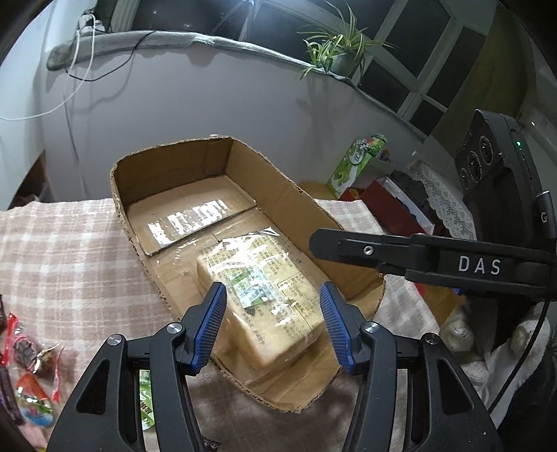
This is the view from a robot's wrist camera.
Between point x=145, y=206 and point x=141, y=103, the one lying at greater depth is point x=141, y=103.
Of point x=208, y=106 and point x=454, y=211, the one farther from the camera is point x=454, y=211.
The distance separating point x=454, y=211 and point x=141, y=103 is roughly 52.8 inches.
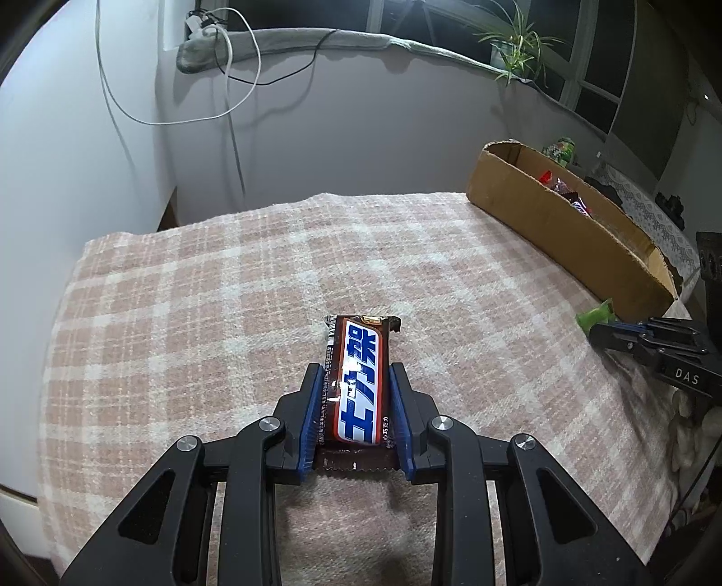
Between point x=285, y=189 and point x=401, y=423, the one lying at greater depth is point x=285, y=189.
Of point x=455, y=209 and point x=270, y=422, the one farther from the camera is point x=455, y=209.
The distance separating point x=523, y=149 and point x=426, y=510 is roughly 16.7 inches.
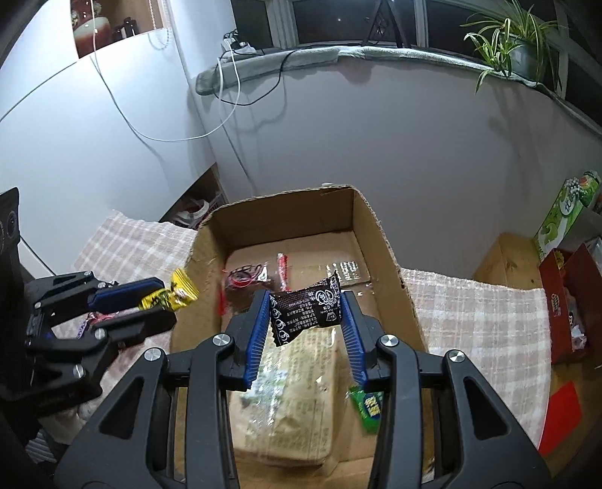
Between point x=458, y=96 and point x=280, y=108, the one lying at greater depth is point x=280, y=108.
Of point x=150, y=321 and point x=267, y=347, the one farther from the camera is point x=267, y=347.
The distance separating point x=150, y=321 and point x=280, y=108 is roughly 22.2 inches.
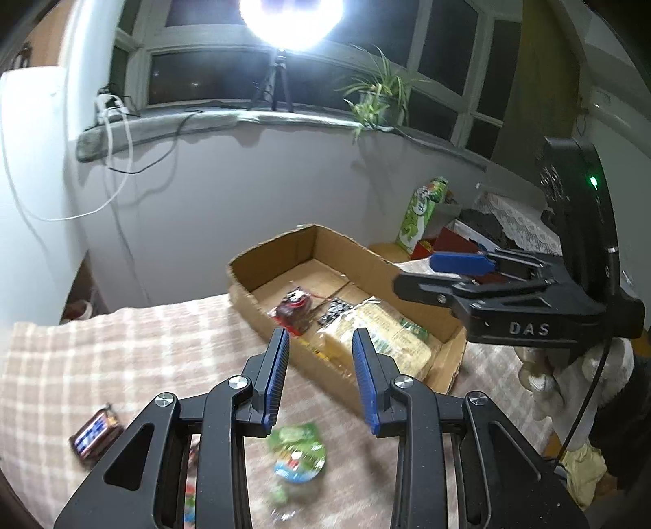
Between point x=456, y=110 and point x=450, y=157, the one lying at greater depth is point x=456, y=110.
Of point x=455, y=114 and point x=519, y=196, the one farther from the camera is point x=455, y=114.
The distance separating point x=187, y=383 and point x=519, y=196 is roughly 67.9 inches.
